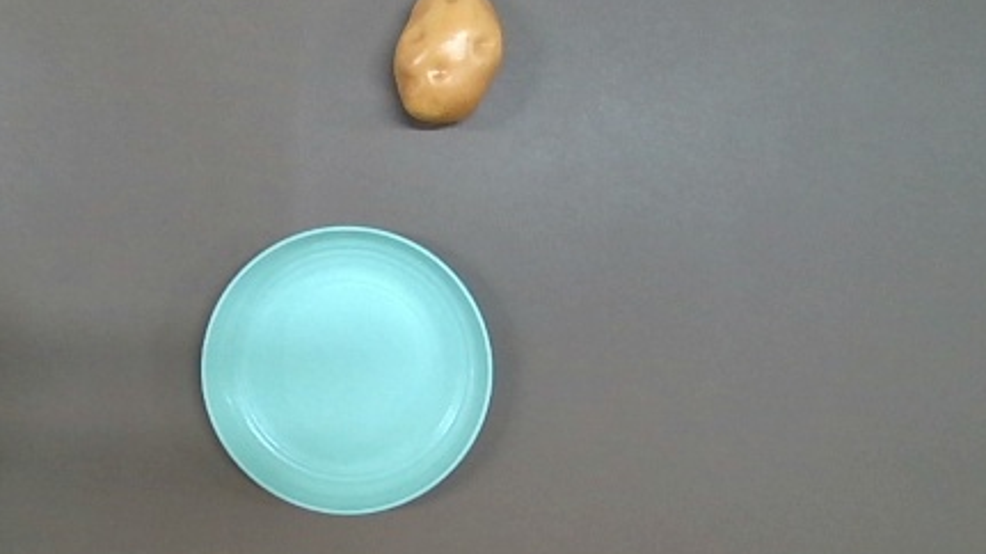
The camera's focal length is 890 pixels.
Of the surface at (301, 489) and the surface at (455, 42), the surface at (301, 489) is lower.
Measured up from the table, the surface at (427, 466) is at 1.9 centimetres.
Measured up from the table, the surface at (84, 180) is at 0.0 centimetres.
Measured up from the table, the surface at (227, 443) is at 2.6 centimetres.
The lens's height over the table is 61.7 centimetres.
